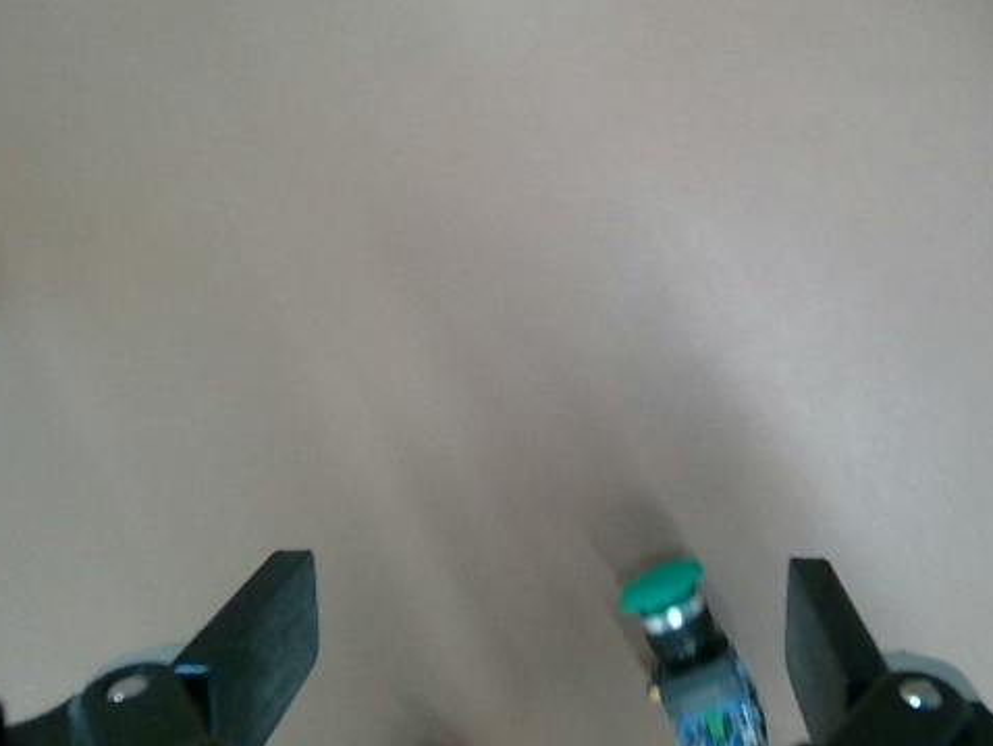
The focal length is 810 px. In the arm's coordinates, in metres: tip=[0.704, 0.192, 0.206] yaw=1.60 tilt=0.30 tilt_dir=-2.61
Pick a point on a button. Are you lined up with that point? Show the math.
Button: at (684, 657)
Spot straight below the gripper: (652, 481)
Gap right in the image ≈ 0.013 m
Gap up in the image ≈ -0.069 m
Image right, in the arm's axes = (cos(yaw), sin(yaw)) = (cos(1.60), sin(1.60)) = (-0.029, 1.000)
Image up, in the arm's axes = (-sin(yaw), cos(yaw)) = (-1.000, -0.029)
Move = gap right × image right + gap up × image up = 0.013 × (-0.029, 1.000) + (-0.069) × (-1.000, -0.029) = (0.069, 0.015) m
New position = tip + move = (0.704, 0.192) + (0.069, 0.015) = (0.773, 0.207) m
Length of the move = √(0.069² + 0.015²) = 0.071 m
Lined up (within 0.02 m)? 0.071 ≥ 0.02, so no
